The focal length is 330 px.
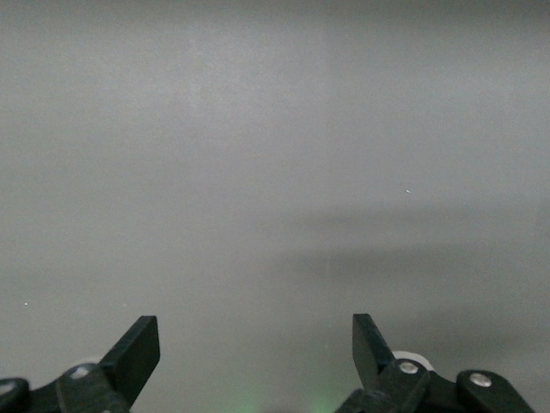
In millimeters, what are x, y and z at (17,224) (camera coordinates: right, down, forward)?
(-461, 26, 585)

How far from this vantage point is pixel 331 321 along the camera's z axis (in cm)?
62.1

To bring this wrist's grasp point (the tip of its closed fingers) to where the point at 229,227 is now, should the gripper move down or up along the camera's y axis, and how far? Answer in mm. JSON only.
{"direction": "up", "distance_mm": 32}

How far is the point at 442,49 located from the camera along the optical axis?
1.686 feet

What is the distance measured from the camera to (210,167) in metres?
0.559

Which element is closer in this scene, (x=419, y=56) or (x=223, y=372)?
(x=419, y=56)

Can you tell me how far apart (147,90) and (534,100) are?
62.2 centimetres

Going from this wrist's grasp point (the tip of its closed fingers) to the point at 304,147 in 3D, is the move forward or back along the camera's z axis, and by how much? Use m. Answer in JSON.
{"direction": "forward", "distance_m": 0.386}

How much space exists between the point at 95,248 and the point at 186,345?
0.247 meters

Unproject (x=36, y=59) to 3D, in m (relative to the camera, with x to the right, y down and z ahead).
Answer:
(-0.382, -0.238, 0.523)

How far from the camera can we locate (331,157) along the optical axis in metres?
0.553

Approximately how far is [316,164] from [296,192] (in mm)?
58

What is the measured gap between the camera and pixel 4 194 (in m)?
0.573

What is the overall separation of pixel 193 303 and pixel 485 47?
648 millimetres

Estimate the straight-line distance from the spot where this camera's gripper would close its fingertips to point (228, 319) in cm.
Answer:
48.7

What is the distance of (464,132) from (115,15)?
1.910 feet

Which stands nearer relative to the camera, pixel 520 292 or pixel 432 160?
pixel 432 160

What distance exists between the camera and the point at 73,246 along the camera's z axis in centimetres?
59.3

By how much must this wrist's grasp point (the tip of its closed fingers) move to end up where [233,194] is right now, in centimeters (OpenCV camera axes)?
(-6.5, -9.0, 40.5)

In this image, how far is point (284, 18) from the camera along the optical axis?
0.506 meters

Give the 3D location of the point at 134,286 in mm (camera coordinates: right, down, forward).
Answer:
(-263, 139, 609)

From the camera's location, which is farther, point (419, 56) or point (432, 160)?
point (432, 160)

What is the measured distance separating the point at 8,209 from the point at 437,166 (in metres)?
0.745

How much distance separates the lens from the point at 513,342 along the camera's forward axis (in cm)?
62.7

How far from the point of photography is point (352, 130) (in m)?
0.543
